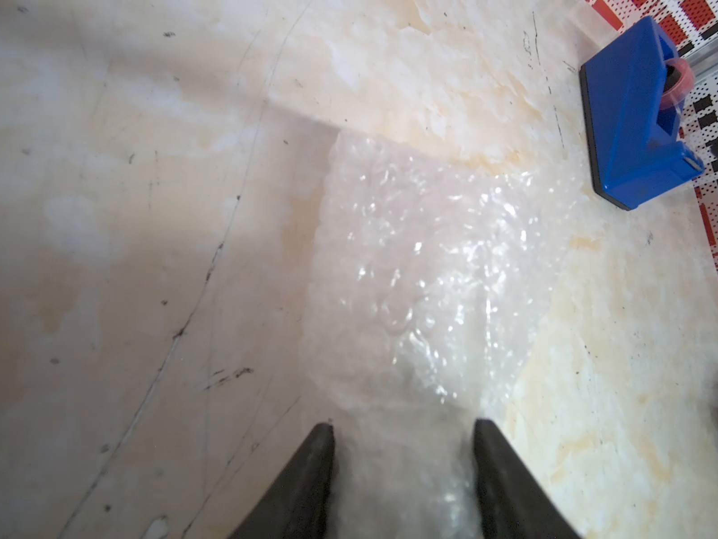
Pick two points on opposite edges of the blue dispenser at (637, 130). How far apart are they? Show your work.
Actual size: about 15.6 cm
Endpoints: (616, 39), (653, 197)
Size in pixels = sqrt((653 - 616)^2 + (197 - 39)^2) = 162 px
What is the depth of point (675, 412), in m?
0.279
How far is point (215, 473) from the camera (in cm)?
10.3
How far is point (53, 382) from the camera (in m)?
0.089
